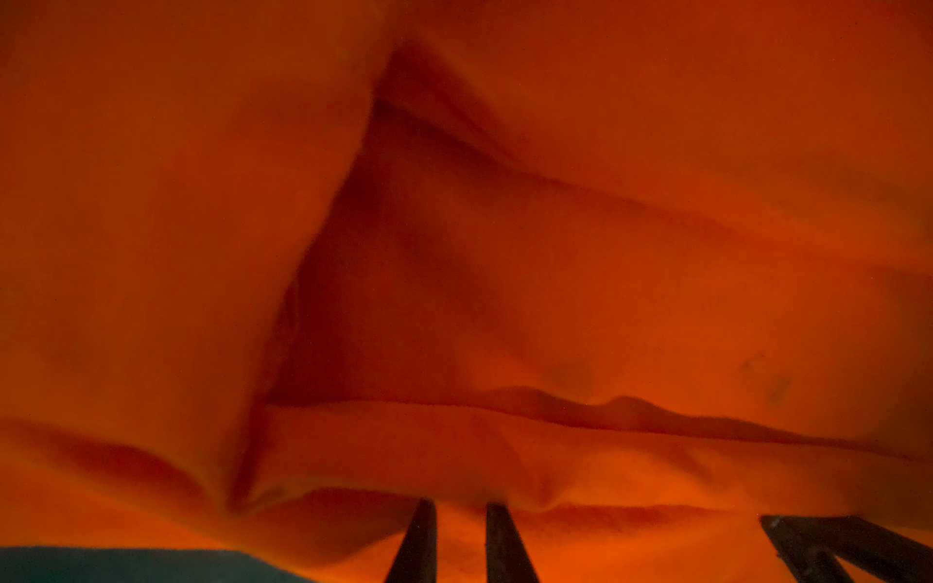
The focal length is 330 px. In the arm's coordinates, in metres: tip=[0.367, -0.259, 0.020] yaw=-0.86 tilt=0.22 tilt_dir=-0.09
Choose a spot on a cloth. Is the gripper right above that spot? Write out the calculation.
Cloth: pixel (523, 253)
Where the gripper would land: (461, 486)
Offset right in the image: about 0.016 m
Offset up in the image: about 0.061 m
Image right, in the arm's axes = (cos(yaw), sin(yaw)) = (cos(-0.86), sin(-0.86)) = (0.652, -0.758)
Image up, in the arm's axes = (-sin(yaw), cos(yaw)) = (0.758, 0.652)
Move = offset right * image right + offset up * image up = 0.016 * (0.652, -0.758) + 0.061 * (0.758, 0.652) = (0.057, 0.028) m
Target = tip + move = (0.367, -0.259) + (0.057, 0.028) = (0.424, -0.231) m
Distance to move = sqrt(0.057^2 + 0.028^2) = 0.064 m
Lined up (within 0.02 m)? 0.064 >= 0.02, so no
